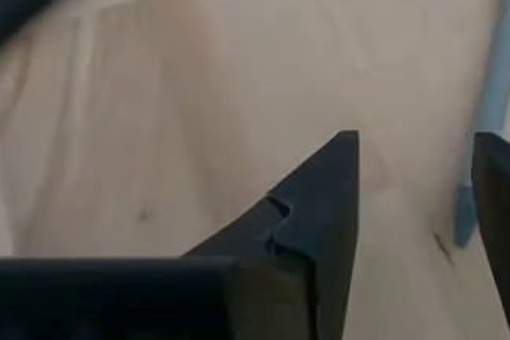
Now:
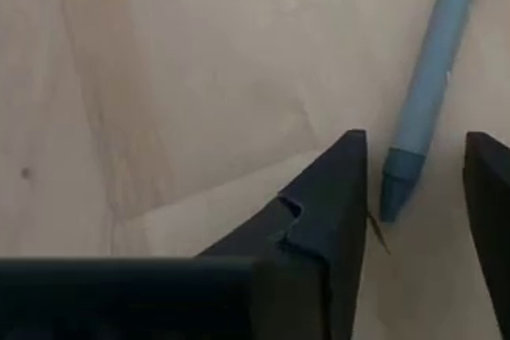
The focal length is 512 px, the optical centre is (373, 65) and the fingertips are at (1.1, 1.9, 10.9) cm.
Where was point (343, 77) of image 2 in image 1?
[410, 127]
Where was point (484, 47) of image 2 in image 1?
out of view
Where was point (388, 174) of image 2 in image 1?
[456, 208]
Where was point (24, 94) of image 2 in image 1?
[136, 146]
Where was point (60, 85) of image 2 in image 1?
[167, 138]
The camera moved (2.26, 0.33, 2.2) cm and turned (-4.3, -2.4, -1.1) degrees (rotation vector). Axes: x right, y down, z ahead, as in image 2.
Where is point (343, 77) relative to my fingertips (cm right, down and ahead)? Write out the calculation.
In image 1: (410, 127)
Lens distortion: small
Without the rotation = (410, 127) rotated by (4.3, 2.4, 1.1) degrees = (431, 89)
Shift in x = 431 - 343 = 88 px
Pixels from centre = 431 - 373 = 58 px
Depth = (focal length * move right - pixels from centre * move ahead) / shift = (512 * 2.26 - 58 * 2.2) / 88 = (1157.12 - 127.6) / 88 = 1029.52 / 88 = 11.7 cm
Right of the camera = (x - centre x) * depth / focal length = (343 - 373) * 11.7 / 512 = -0.7 cm
Down from the camera = (y - centre y) * depth / focal length = (77 - 65) * 11.7 / 512 = 0.3 cm
Offset = (right, down, depth) - fingertips = (-0.7, 0.3, 11.7) - (1.1, 1.9, 10.9) = (-1.8, -1.6, 0.8) cm
Between the fingers? maybe
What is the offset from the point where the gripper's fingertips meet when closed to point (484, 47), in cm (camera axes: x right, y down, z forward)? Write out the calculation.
In image 1: out of view, so can't triangulate
Depth by eye ≈ 12.0 cm
Right of the camera = (x - centre x) * depth / focal length = (484 - 373) * 12.0 / 512 = 2.6 cm
Down from the camera = (y - centre y) * depth / focal length = (47 - 65) * 12.0 / 512 = -0.4 cm
Offset = (right, down, depth) - fingertips = (2.6, -0.4, 12.0) - (1.1, 1.9, 10.9) = (1.5, -2.3, 1.1) cm
Between the fingers? no
